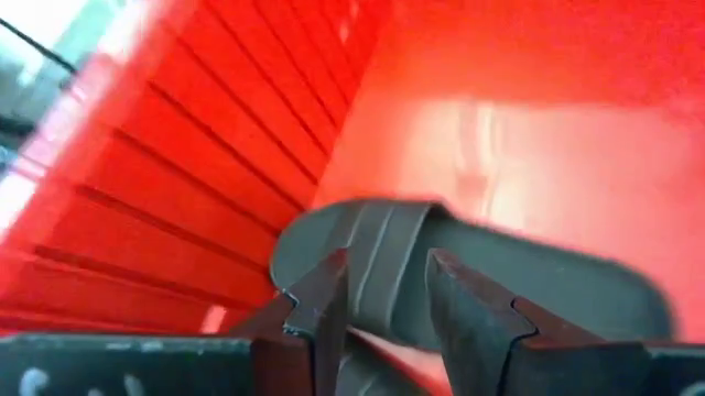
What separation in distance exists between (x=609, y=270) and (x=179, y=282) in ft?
0.856

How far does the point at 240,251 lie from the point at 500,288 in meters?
0.232

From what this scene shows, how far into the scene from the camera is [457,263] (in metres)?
0.089

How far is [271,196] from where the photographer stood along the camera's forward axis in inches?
11.69

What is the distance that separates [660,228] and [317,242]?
23.5 centimetres

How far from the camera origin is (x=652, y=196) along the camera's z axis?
245 mm

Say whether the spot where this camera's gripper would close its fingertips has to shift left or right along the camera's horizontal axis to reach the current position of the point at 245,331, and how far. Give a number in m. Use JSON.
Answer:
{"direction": "left", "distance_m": 0.028}

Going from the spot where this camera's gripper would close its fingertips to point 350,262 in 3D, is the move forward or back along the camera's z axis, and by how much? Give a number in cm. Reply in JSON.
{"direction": "forward", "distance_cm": 13.1}

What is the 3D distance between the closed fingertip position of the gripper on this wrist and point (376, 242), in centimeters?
12.5

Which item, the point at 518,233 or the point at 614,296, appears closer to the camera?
the point at 614,296

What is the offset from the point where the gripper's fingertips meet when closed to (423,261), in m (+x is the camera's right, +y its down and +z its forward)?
(0.034, 0.020, 0.125)

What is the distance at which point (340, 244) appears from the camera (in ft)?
0.835

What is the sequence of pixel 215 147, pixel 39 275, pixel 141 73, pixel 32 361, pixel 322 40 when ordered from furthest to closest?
pixel 322 40, pixel 215 147, pixel 141 73, pixel 39 275, pixel 32 361

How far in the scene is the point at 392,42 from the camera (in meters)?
0.412

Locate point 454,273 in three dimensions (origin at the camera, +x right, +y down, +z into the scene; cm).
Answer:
(2.3, 1.7, 8.3)

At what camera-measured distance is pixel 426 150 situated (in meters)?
0.334

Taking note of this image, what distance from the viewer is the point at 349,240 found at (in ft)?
0.821

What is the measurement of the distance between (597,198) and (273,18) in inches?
10.94

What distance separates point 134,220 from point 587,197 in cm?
30.2

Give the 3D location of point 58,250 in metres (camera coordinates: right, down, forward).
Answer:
(-0.142, 0.023, 0.169)

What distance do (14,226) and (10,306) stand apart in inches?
1.40

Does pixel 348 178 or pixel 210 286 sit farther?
pixel 348 178

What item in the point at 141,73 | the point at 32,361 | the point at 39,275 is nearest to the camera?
the point at 32,361

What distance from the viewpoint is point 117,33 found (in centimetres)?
18.8

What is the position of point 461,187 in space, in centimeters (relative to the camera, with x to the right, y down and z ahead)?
(8.9, -1.2, 30.3)

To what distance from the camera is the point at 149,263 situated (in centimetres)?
20.9

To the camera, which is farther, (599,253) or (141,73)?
(599,253)
